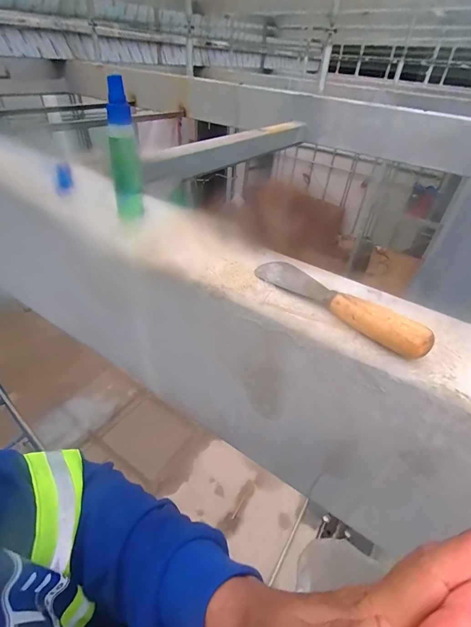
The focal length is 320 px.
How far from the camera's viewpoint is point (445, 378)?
21.5 centimetres

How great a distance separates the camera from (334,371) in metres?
0.25

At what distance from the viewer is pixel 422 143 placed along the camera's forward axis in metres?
1.76

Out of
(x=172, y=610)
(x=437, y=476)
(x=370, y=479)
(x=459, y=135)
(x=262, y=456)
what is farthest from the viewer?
(x=459, y=135)

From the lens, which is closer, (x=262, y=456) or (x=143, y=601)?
(x=143, y=601)

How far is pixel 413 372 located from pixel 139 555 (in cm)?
24.3

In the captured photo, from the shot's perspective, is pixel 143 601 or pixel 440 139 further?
pixel 440 139

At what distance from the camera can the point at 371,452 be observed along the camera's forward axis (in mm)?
272

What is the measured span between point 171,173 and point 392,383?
1338mm

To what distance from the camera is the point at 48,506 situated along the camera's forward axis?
25.1 centimetres

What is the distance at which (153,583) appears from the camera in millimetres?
220

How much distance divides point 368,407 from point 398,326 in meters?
0.07

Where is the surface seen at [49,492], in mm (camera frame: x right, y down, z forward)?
(-151, 145, 257)

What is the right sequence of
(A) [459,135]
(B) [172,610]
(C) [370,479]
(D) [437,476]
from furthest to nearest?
(A) [459,135] → (C) [370,479] → (D) [437,476] → (B) [172,610]

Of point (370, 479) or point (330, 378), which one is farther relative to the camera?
point (370, 479)

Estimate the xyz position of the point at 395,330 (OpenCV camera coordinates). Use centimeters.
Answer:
(11.0, 1.1, 21.9)

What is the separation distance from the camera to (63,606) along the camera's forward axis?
0.803 ft

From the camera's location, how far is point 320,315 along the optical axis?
259 mm

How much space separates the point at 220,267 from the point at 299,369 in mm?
120

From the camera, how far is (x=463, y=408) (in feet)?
0.68

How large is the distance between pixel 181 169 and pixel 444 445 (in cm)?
138.9

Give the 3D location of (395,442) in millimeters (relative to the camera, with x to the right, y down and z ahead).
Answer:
(127, 103, 251)
